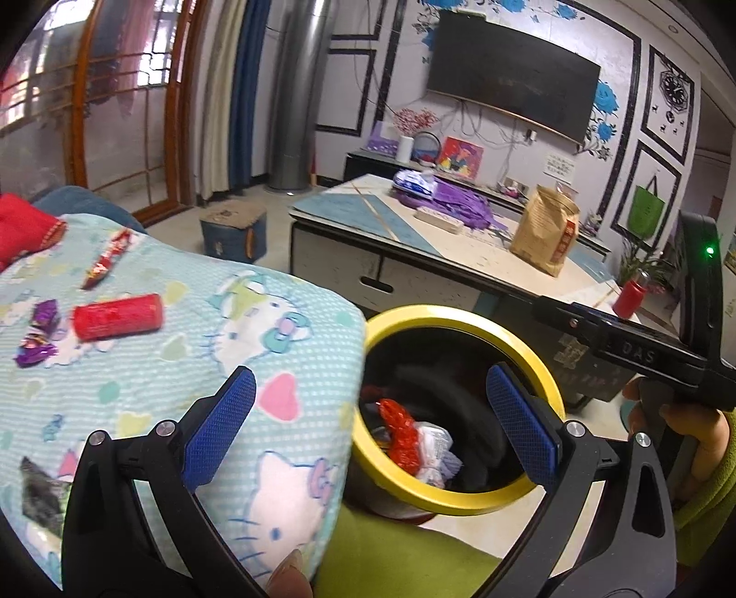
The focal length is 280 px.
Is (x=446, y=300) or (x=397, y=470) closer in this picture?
(x=397, y=470)

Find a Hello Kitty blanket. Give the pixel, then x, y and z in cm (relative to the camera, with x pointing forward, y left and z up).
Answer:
[239, 331], at (20.7, 10.1, -3.0)

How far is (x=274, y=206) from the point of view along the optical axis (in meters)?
1.92

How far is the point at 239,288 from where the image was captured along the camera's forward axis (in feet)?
0.81

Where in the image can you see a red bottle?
(633, 297)

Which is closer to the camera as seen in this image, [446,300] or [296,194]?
[446,300]

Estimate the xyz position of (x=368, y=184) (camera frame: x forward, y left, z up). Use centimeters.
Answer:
(117.5, -0.1, 47.6)

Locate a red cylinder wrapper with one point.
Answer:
[118,316]

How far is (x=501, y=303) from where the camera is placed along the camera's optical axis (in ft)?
2.30

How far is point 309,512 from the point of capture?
4.82 inches

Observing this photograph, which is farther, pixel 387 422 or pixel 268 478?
pixel 387 422

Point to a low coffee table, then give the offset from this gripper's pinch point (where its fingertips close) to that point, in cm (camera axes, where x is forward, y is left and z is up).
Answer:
[460,249], offset (64.8, -26.6, 16.2)

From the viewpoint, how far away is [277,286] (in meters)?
0.26

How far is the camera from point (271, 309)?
0.23m

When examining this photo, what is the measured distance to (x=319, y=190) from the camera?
93.02 inches

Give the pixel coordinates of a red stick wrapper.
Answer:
(108, 259)

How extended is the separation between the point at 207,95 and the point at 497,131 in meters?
2.06

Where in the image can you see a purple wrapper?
(39, 334)

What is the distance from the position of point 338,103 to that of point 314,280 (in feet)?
6.17

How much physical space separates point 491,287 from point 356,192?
631 mm

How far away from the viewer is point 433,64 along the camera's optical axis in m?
1.53

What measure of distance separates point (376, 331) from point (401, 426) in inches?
6.91

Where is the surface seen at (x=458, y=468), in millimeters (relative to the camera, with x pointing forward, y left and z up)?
(399, -155, -297)
